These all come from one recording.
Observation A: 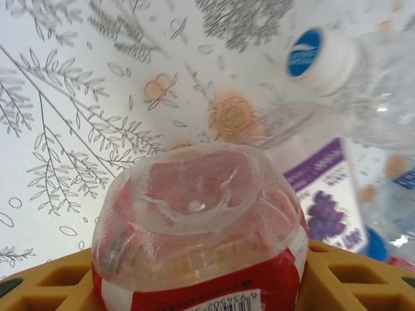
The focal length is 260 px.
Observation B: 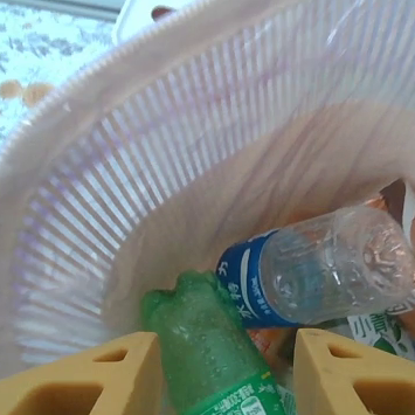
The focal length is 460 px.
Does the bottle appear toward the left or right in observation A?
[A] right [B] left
[A]

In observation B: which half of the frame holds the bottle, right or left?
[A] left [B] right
[B]

